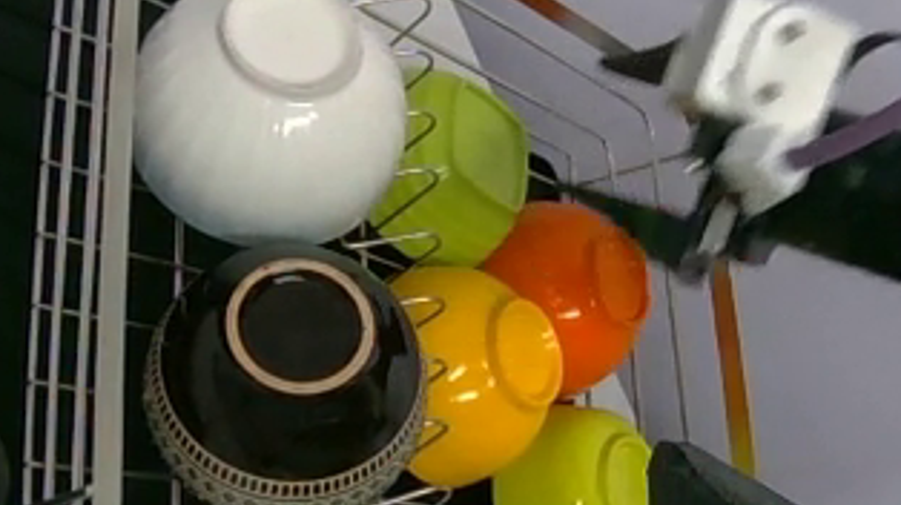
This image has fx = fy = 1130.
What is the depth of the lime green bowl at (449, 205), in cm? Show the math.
Physical size ≈ 9.4 cm
Edge pixels: (431, 261), (482, 88)
Apparent size = √((482 − 431)² + (261 − 88)²) = 180 px
Distance = focal length × physical size / apparent size = 1130 × 9.4 / 180 = 59.0 cm
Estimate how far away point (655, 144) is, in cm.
69.7
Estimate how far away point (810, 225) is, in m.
0.414
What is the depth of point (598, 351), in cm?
60.0
